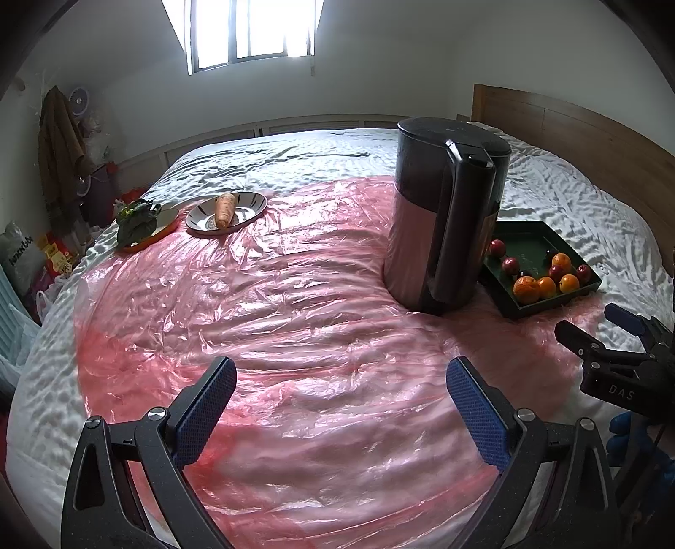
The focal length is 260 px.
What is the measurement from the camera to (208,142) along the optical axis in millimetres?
1631

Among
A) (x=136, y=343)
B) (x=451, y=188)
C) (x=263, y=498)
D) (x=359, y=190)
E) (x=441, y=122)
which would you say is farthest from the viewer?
(x=359, y=190)

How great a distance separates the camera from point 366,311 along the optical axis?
31.7 cm

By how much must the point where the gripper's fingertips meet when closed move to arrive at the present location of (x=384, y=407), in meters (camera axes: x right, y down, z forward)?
(0.040, 0.073, 0.077)

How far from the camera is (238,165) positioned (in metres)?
0.83

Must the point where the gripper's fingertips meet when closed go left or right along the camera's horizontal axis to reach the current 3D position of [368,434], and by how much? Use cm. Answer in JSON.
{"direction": "right", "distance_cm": 2.5}

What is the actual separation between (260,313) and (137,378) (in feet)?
0.60

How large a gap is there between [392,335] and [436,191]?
162mm

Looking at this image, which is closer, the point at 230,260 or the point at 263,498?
the point at 263,498

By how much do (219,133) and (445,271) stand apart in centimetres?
207.8

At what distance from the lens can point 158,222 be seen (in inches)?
19.98

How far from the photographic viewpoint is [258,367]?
0.25 m

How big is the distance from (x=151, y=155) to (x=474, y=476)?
96.76 inches

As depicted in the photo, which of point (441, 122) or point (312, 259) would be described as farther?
point (312, 259)

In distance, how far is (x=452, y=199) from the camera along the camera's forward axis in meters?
0.18

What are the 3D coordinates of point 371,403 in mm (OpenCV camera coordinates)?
(28, 105, 212)

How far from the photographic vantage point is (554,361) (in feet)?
0.72

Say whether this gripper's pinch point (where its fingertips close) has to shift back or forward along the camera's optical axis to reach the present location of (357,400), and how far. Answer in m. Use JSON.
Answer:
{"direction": "forward", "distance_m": 0.084}

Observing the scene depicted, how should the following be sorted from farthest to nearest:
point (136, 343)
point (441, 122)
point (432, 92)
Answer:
1. point (432, 92)
2. point (136, 343)
3. point (441, 122)

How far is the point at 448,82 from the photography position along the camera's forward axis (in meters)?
1.61

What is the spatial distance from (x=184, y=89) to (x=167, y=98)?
0.16 m

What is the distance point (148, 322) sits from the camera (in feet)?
0.95

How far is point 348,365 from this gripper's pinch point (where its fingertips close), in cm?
12.8

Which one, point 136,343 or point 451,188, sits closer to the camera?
point 451,188

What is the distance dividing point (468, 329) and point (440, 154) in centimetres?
20.9

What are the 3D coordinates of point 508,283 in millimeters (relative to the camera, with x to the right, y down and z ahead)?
(281, -2, 363)

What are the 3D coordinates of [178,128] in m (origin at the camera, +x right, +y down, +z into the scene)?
(-1.259, -1.223, 1.464)
